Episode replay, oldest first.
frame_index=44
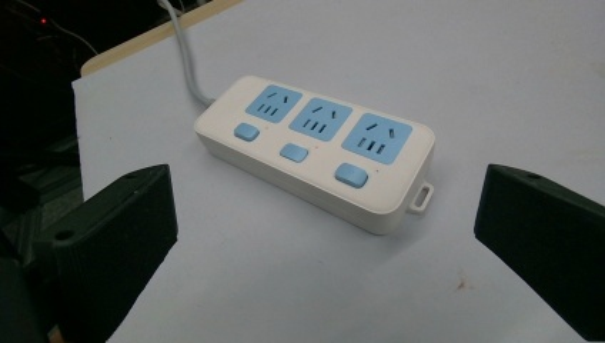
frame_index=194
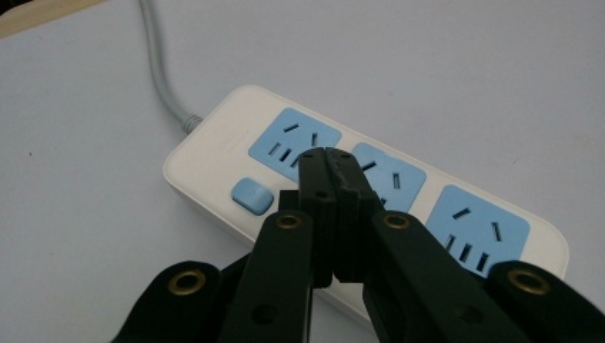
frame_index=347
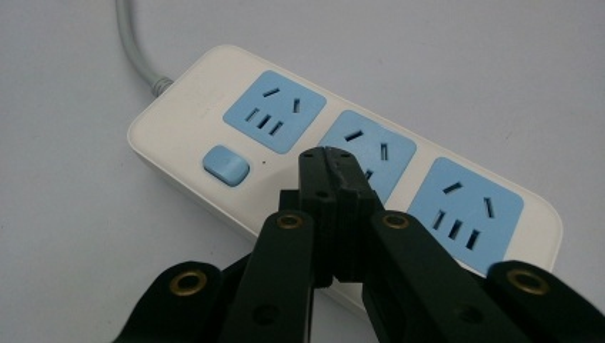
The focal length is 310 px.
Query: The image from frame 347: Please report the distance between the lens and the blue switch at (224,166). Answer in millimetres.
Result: 120 millimeters
